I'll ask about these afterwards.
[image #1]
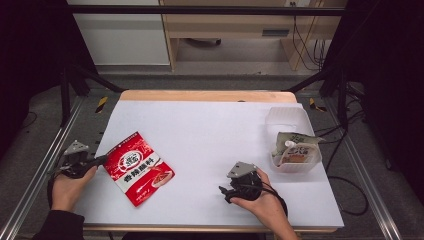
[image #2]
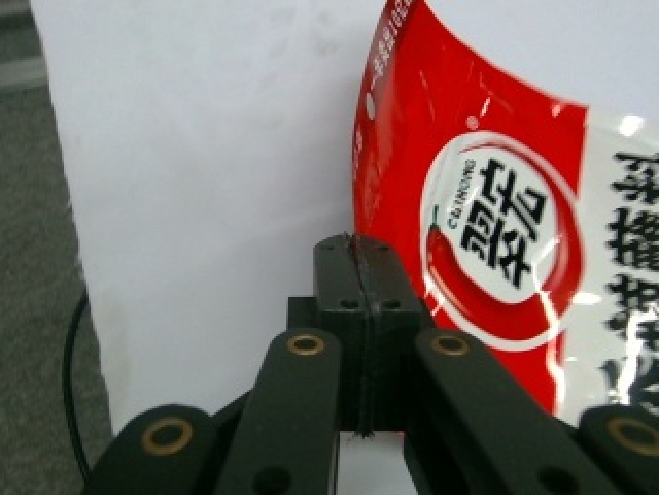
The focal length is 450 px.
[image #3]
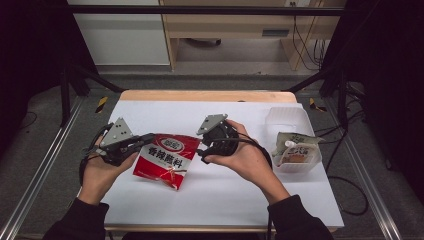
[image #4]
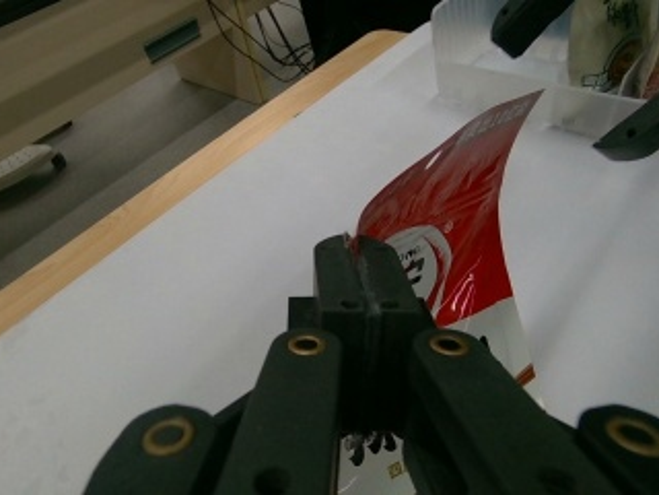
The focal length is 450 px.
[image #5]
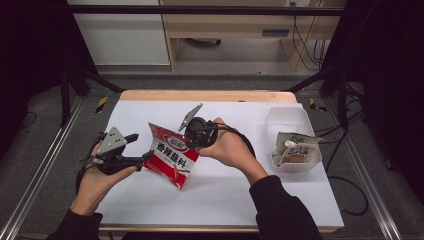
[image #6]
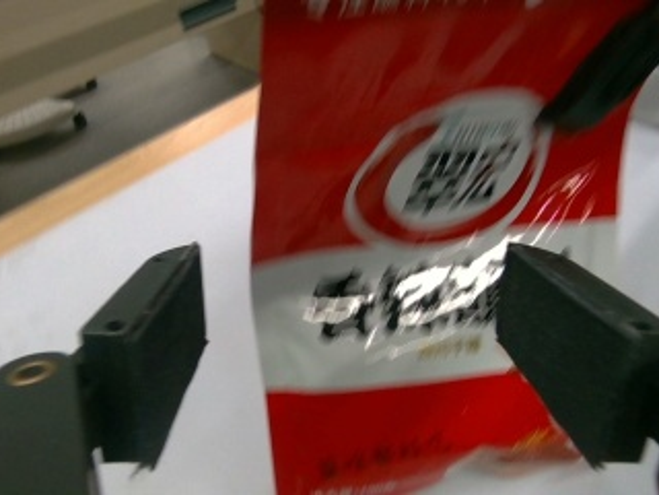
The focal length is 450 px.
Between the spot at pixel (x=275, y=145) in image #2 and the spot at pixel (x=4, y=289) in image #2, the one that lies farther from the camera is the spot at pixel (x=4, y=289) in image #2.
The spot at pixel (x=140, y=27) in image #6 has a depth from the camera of 130.1 cm.
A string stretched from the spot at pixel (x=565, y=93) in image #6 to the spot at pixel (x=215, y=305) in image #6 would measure 23.8 cm.
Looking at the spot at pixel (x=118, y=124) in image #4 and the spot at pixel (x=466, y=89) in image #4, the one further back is the spot at pixel (x=118, y=124) in image #4.
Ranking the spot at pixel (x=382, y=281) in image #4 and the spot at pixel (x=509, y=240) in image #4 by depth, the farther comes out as the spot at pixel (x=509, y=240) in image #4.
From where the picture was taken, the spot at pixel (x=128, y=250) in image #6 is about 35.1 cm away.
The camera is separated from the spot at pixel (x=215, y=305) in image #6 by 30.5 cm.
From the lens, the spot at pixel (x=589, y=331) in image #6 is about 7.5 cm away.
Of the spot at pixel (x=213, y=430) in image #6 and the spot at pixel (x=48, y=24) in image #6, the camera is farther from the spot at pixel (x=48, y=24) in image #6.
